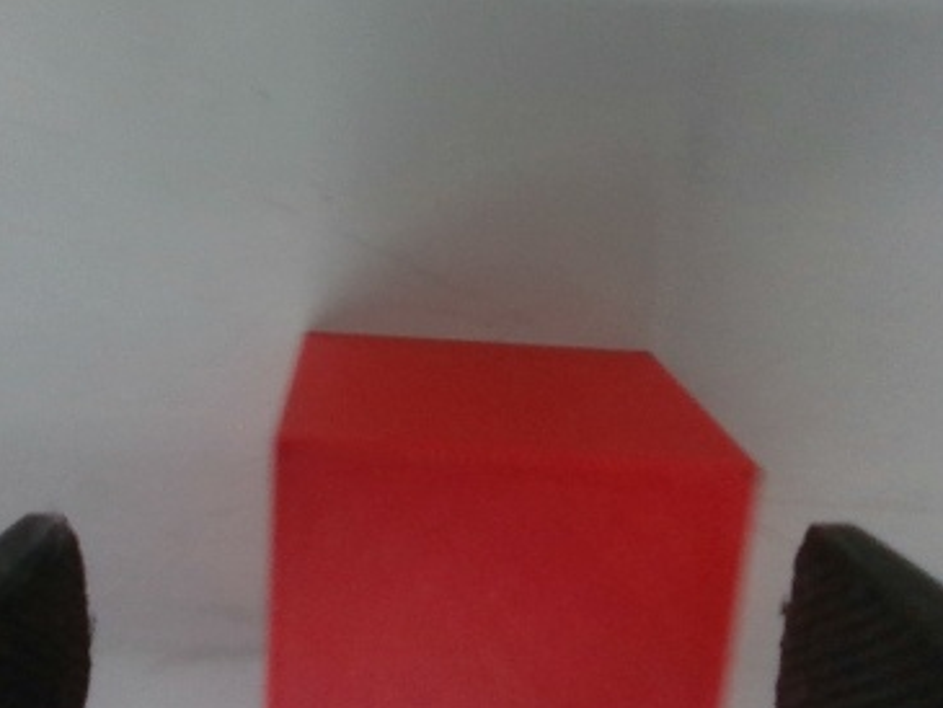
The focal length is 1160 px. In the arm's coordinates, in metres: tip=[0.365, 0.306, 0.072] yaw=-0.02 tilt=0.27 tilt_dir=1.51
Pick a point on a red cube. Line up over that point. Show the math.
Red cube: at (512, 541)
Where the gripper would land: (424, 616)
Error right in the image ~ 0.008 m
Error up in the image ~ 0.009 m
Image right, in the arm's axes = (cos(yaw), sin(yaw)) = (cos(-0.02), sin(-0.02)) = (1.000, -0.020)
Image up, in the arm's axes = (-sin(yaw), cos(yaw)) = (0.020, 1.000)
Move = error right * image right + error up * image up = 0.008 * (1.000, -0.020) + 0.009 * (0.020, 1.000) = (0.008, 0.009) m
New position = tip + move = (0.365, 0.306) + (0.008, 0.009) = (0.373, 0.315) m
Length of the move = sqrt(0.008**2 + 0.009**2) = 0.012 m
Lined up before the move (within 0.02 m)? 0.012 < 0.02, so yes
